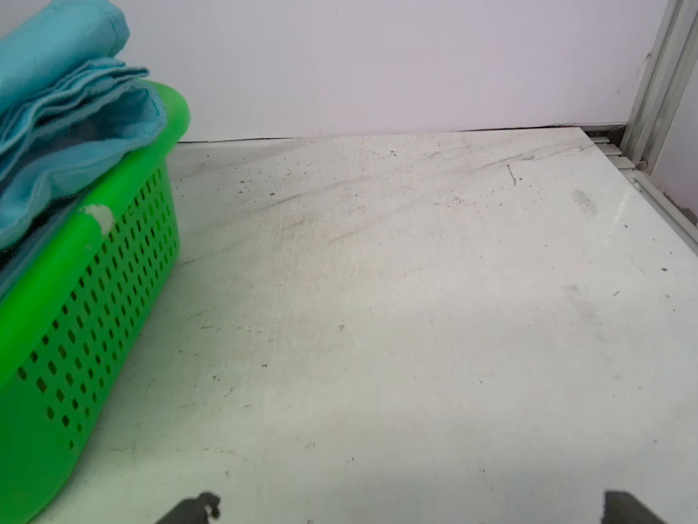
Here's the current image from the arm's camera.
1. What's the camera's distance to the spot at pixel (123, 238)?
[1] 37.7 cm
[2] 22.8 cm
2
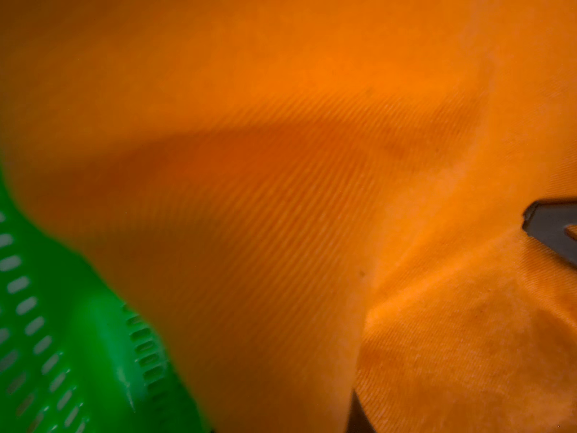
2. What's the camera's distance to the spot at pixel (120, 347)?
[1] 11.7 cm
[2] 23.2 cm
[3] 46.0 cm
1
